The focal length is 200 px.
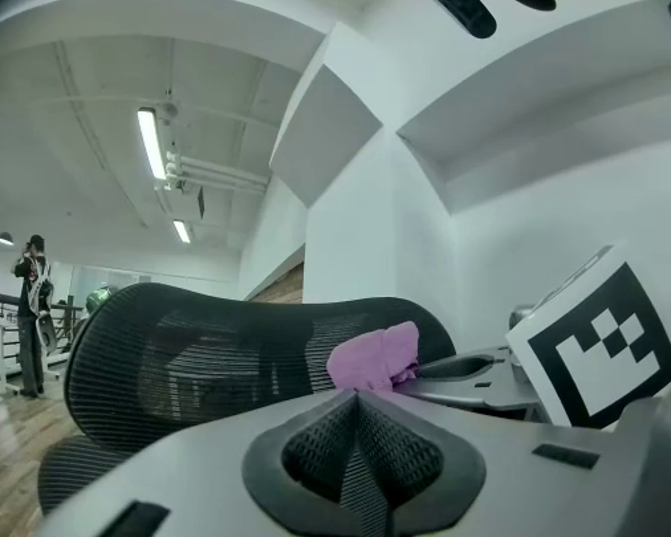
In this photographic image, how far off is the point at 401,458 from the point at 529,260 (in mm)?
401

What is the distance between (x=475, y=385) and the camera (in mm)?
90

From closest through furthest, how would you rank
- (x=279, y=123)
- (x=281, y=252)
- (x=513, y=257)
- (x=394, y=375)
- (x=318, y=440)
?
(x=318, y=440) → (x=394, y=375) → (x=513, y=257) → (x=281, y=252) → (x=279, y=123)

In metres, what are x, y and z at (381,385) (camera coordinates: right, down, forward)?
(0.034, 0.087, 0.132)

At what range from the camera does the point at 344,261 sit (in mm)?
463

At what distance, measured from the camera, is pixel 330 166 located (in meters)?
0.552

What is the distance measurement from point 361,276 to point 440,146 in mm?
364

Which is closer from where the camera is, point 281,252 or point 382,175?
point 382,175

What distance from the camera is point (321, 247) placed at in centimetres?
58.7

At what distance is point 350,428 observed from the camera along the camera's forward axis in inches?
3.40

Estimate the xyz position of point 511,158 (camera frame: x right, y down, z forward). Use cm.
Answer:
(36.3, -25.0, 31.6)

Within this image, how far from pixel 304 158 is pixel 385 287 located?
484mm

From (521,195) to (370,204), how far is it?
0.309 meters

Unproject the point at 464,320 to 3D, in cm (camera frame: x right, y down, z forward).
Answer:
(27.2, 10.4, 36.2)

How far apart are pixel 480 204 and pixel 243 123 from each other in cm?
268.8

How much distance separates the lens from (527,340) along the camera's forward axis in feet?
0.200

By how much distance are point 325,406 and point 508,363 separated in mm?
117

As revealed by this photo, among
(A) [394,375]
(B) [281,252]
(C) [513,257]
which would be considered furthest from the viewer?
(B) [281,252]

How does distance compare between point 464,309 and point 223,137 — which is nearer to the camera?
point 464,309

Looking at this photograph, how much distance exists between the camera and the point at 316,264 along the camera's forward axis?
603mm

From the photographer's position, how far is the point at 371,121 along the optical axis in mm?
400

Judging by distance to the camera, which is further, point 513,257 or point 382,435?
point 513,257

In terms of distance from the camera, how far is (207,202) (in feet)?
10.606
